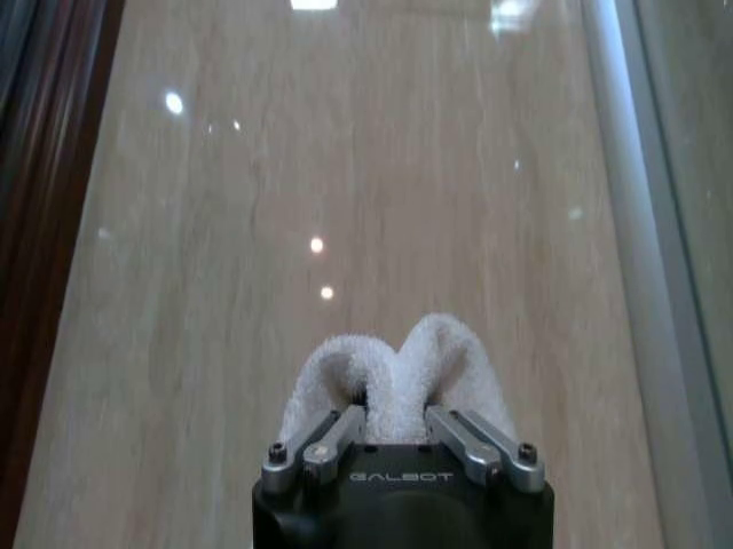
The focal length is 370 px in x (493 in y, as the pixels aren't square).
what depth is point column 395, row 302 at
(Unit: cm)
=> I'd say 32.5 centimeters.
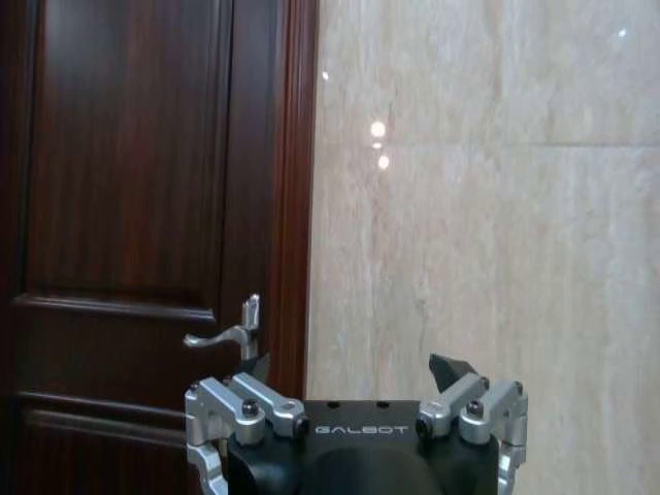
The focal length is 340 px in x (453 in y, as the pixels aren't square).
what depth is point column 370, row 184 at
(Unit: cm)
=> I'd say 45.9 centimeters.
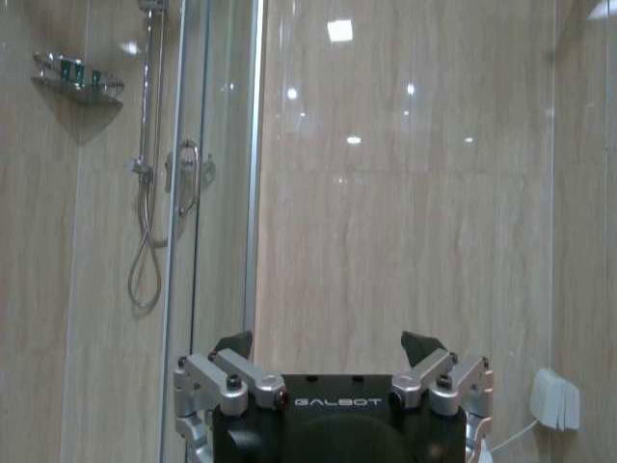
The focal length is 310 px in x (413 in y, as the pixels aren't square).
what depth is point column 318, row 356 at
(Unit: cm)
=> I'd say 121.5 centimeters.
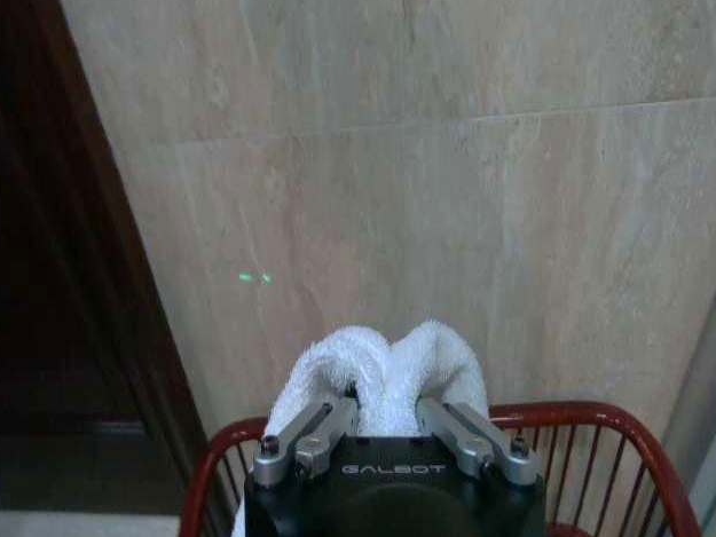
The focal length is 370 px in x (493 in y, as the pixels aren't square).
what depth is point column 424, row 84 at
(Unit: cm)
=> I'd say 27.4 centimeters.
